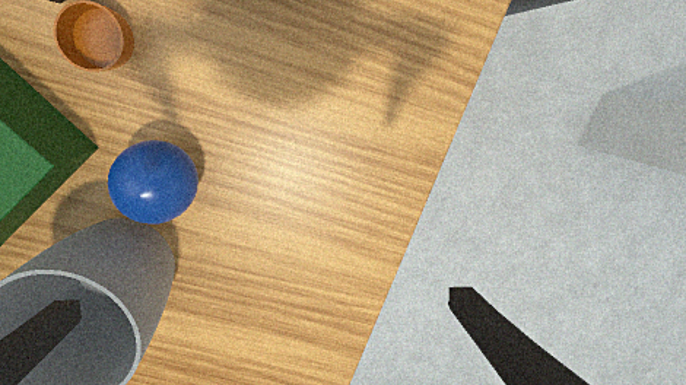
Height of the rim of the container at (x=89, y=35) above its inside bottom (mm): 13 mm
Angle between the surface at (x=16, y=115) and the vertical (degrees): 0 degrees
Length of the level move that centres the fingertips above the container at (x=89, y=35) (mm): 119 mm
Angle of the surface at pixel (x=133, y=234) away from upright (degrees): 8 degrees
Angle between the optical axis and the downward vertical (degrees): 21 degrees
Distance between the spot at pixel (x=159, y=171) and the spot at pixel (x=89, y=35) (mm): 82 mm
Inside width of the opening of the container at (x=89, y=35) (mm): 30 mm
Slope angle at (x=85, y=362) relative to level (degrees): 88 degrees
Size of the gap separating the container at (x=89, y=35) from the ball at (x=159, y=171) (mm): 38 mm
